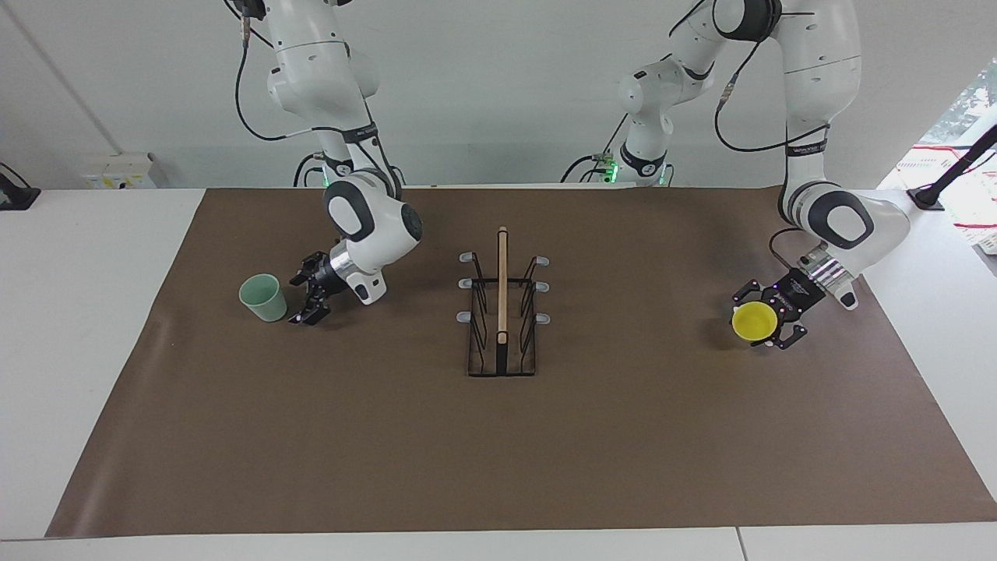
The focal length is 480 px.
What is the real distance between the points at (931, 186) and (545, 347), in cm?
112.6
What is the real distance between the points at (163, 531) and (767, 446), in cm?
104.2
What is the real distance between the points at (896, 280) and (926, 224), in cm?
24.8
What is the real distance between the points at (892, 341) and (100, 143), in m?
2.534
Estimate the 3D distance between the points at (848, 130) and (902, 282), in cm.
112.8
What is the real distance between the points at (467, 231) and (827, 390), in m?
0.826
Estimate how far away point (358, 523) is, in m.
0.787
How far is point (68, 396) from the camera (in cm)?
89.8
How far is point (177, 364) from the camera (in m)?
0.942
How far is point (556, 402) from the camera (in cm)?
91.3
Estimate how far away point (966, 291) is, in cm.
109.5
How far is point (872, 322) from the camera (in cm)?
103.5
